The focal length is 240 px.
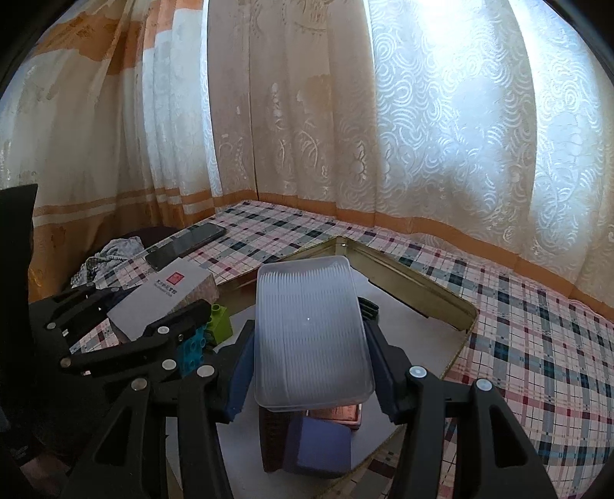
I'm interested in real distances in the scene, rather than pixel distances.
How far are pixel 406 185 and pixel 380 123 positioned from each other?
11.5cm

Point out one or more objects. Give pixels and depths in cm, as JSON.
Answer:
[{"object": "tray", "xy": [403, 276], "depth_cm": 24.7}, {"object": "copper box", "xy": [338, 415], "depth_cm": 14.2}, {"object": "translucent ribbed plastic box", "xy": [311, 346], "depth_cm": 10.1}, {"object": "grey box", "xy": [165, 296], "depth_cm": 13.3}, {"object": "dark blue box", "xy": [319, 449], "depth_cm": 10.8}]

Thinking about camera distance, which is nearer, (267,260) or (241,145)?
(267,260)

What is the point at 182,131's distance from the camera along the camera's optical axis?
547 mm

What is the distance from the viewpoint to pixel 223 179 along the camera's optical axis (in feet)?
1.880

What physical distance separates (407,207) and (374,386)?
0.360 meters

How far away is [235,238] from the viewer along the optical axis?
41.5cm

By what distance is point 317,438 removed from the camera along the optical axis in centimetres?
11.5

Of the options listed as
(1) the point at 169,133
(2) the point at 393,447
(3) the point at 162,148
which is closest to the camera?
(2) the point at 393,447

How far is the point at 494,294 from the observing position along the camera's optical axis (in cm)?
26.2

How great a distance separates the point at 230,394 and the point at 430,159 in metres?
0.407

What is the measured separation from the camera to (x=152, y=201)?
917 mm

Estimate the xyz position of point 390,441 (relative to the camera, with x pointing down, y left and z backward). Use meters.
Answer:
(0.135, -0.062, -0.135)

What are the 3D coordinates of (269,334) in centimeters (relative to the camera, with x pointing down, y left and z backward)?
(3.3, 1.9, -10.6)

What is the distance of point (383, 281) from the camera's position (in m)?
0.274

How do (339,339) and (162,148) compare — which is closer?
(339,339)

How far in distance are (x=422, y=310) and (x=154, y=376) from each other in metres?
0.249

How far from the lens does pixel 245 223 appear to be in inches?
18.44
